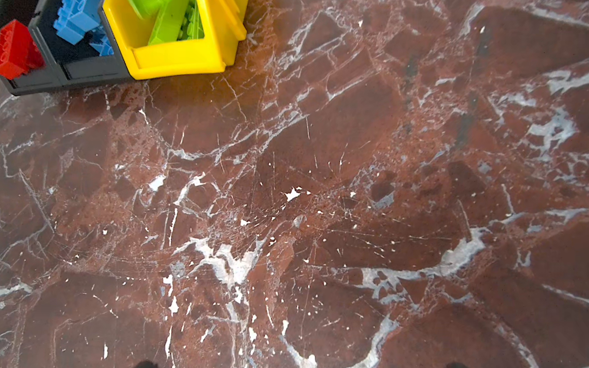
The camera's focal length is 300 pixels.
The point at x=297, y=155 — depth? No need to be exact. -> Around 0.27 m
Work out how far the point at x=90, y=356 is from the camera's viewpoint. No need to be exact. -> Around 0.28 m
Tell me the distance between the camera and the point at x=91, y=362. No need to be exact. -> Around 0.28 m
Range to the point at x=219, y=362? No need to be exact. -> Around 0.24 m
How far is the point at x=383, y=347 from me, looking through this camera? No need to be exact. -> Around 0.20 m
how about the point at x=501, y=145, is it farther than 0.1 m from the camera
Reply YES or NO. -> YES
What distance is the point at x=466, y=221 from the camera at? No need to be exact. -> Around 0.21 m
